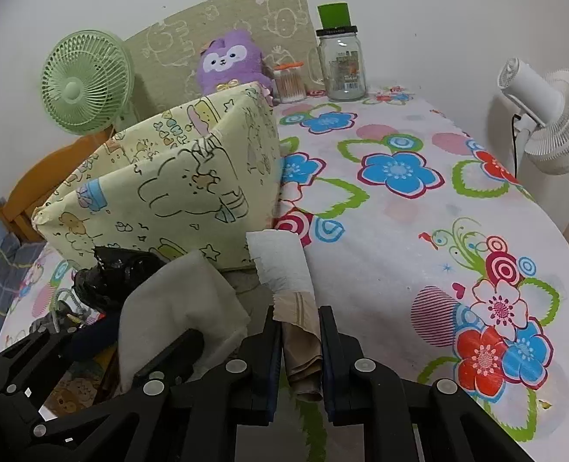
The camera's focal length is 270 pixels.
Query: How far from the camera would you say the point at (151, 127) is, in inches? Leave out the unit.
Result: 10.2
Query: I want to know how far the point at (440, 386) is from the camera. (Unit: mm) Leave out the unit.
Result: 59
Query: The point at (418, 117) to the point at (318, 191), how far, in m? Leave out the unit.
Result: 0.225
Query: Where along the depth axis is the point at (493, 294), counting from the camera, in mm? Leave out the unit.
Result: 121
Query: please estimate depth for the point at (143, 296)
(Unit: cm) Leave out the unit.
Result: 14.3
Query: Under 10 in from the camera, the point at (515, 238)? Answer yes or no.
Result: Yes
